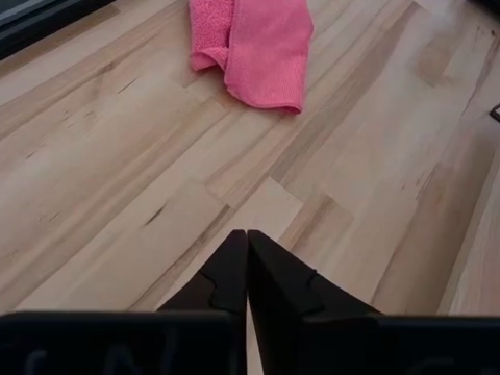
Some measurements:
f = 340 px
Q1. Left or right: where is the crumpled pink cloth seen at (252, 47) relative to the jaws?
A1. Right.

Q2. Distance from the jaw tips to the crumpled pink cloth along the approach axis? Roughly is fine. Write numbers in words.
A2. Two hundred eighty-five millimetres.

